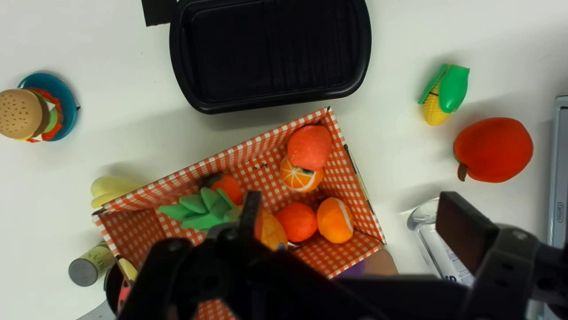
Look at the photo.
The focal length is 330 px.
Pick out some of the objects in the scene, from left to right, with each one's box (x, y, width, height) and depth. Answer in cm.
toy hamburger: [0, 88, 64, 55], 43.0 cm
blue plate: [18, 73, 60, 68], 46.9 cm
green tin can: [68, 241, 47, 46], 46.6 cm
yellow banana: [91, 176, 51, 32], 45.2 cm
red checkered box: [93, 108, 292, 212], 35.7 cm
toy pineapple: [159, 187, 82, 45], 33.7 cm
black plastic tray: [170, 0, 201, 114], 44.5 cm
orange fruit: [275, 202, 43, 40], 40.5 cm
orange fruit: [280, 157, 43, 36], 40.4 cm
orange fruit: [287, 125, 45, 47], 35.6 cm
orange fruit: [317, 197, 37, 47], 38.5 cm
toy pineapple: [418, 64, 51, 62], 39.0 cm
orange fruit: [454, 117, 80, 66], 37.0 cm

